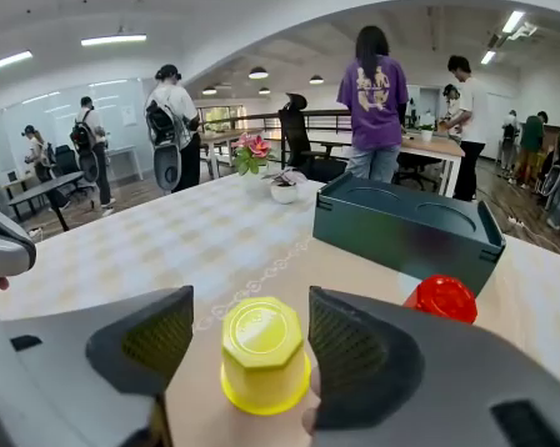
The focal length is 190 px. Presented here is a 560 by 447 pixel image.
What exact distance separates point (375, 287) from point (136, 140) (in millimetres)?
4680

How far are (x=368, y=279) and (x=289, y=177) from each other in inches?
9.13

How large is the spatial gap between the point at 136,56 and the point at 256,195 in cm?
473.4

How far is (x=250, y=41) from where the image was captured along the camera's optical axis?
6.344ft

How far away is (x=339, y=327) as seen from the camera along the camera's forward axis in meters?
0.07

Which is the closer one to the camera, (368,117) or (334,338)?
(334,338)

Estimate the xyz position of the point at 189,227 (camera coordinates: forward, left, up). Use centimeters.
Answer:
(33.2, 17.0, -1.1)

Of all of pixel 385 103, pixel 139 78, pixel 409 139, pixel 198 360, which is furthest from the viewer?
pixel 139 78

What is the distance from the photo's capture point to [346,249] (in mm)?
270

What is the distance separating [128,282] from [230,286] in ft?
0.48

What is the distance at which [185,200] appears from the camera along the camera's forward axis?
1.445 ft

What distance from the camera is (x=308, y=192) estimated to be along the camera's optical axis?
45.7cm

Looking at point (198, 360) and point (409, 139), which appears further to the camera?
point (409, 139)

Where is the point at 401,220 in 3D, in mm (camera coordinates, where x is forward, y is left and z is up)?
(207, -143, 1)

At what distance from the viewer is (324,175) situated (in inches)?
64.63

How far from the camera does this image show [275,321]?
0.11m

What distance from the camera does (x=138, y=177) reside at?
128.69 inches

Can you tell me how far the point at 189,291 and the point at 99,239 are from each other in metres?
0.37

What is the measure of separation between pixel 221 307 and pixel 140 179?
4.30 metres

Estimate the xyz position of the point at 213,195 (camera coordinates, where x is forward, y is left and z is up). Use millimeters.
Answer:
(461, 172, 71)

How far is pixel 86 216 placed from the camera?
179.7 cm

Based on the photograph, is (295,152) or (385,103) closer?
(385,103)

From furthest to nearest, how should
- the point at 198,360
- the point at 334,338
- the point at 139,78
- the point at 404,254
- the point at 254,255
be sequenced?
the point at 139,78, the point at 254,255, the point at 404,254, the point at 198,360, the point at 334,338
